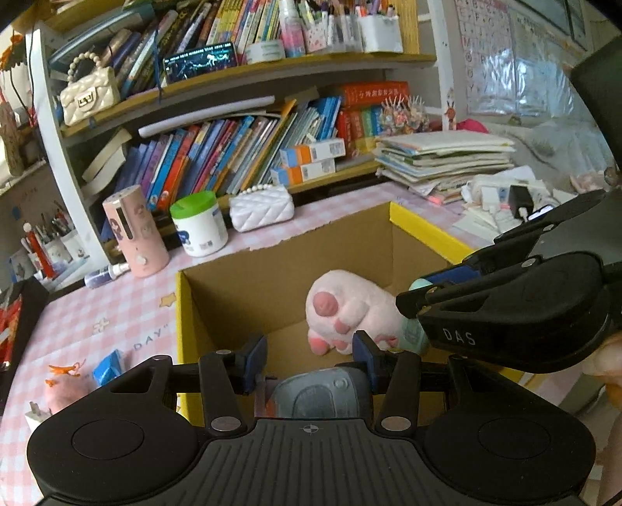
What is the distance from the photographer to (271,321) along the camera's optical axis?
0.33m

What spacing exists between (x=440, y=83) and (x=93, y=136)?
872 millimetres

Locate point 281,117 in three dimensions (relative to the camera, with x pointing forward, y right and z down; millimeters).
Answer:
(604, -72, -348)

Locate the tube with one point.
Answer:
[413, 336]

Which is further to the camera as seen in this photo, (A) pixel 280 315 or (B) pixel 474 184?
(B) pixel 474 184

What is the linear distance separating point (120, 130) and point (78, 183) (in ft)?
0.47

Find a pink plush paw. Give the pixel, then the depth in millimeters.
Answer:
(349, 306), 259 millimeters

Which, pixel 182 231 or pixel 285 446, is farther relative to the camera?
pixel 182 231

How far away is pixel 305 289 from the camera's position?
321 mm

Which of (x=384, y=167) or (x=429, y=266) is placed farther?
(x=384, y=167)

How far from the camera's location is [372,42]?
500mm

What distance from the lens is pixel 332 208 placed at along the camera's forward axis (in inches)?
23.66

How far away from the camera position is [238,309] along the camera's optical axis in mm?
302

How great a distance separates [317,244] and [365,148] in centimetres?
58.0

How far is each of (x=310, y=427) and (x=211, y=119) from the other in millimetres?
653

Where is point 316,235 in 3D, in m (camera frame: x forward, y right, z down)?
(0.296, 0.004, -0.034)

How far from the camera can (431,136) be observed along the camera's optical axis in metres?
0.59

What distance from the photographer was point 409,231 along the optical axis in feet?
0.95

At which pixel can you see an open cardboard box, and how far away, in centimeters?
(427,230), 26.0 centimeters

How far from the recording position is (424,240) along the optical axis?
0.27 metres
